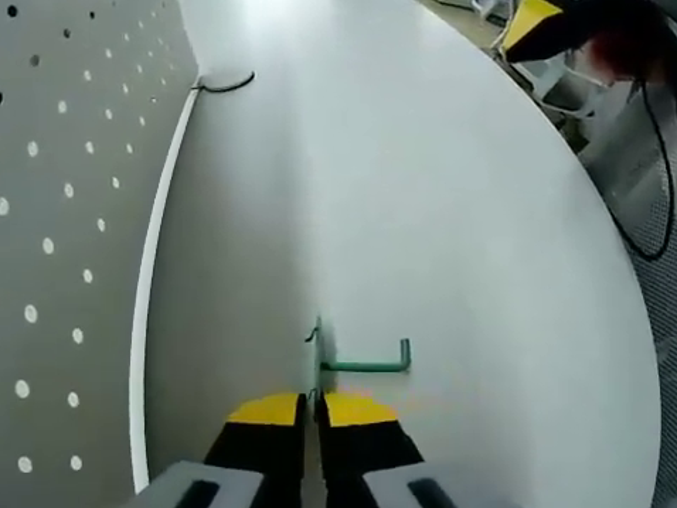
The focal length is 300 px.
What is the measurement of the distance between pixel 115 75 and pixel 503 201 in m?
0.246

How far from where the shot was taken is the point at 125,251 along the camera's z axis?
0.403ft

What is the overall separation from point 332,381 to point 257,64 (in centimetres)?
29.8

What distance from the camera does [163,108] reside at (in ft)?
0.549

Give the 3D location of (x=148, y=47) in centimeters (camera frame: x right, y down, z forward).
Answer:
(-12.2, -13.9, 13.3)

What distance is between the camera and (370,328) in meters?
0.138

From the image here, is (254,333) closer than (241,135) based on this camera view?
Yes

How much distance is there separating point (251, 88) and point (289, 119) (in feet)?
0.222

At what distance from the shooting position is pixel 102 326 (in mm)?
97

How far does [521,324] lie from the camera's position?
0.140 metres

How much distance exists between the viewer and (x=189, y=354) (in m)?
0.128

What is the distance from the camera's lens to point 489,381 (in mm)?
126

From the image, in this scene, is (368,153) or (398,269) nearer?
(398,269)

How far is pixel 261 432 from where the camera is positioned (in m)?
0.071

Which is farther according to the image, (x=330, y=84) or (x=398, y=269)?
(x=330, y=84)

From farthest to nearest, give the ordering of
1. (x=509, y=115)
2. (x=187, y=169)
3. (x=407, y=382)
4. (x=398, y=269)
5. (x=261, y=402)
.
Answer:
(x=509, y=115) → (x=187, y=169) → (x=398, y=269) → (x=407, y=382) → (x=261, y=402)

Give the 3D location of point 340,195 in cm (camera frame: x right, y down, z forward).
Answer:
(0.1, -3.4, 17.5)

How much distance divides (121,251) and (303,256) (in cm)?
9.5

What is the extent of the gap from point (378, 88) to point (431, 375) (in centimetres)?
22.8

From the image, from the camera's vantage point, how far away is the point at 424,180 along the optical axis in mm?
183

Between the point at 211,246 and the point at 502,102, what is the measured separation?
0.292m

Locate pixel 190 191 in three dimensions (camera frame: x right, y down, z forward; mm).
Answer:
(-95, -41, 175)

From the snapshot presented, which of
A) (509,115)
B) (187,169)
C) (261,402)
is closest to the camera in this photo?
(261,402)
